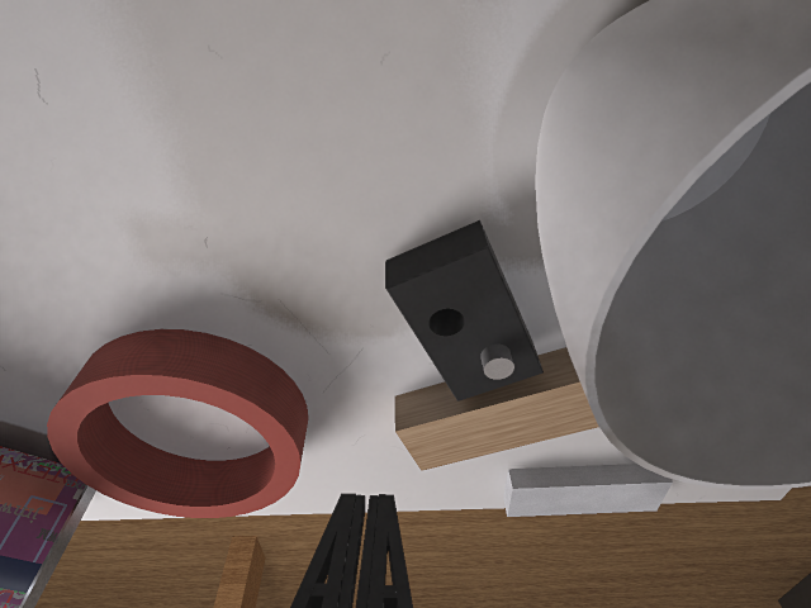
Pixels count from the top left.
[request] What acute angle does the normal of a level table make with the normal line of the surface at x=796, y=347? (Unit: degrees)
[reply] Approx. 84 deg
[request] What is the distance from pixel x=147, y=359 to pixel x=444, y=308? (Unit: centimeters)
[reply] Approx. 11cm
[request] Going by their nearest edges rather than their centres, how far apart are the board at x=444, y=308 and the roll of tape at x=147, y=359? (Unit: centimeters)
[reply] Approx. 6cm
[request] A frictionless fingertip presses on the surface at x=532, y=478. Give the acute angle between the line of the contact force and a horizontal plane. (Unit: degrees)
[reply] Approx. 0 deg
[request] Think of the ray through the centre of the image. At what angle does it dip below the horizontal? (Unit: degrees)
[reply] Approx. 52 deg
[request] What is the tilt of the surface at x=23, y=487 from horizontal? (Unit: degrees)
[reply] Approx. 78 deg
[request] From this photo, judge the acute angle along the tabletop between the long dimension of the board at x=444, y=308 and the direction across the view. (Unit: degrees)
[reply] Approx. 64 deg
